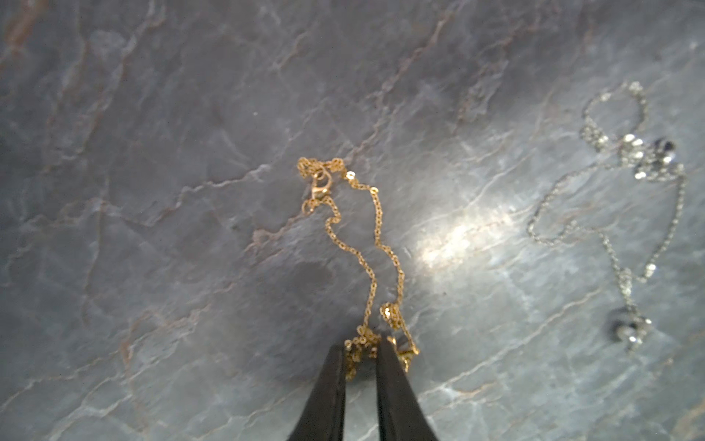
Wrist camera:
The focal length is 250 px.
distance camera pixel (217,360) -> 97 mm
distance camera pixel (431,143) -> 83 mm
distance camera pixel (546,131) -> 83 mm
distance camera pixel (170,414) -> 102 mm
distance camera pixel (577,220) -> 89 mm
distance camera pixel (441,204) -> 87 mm
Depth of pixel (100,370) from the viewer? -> 97 mm
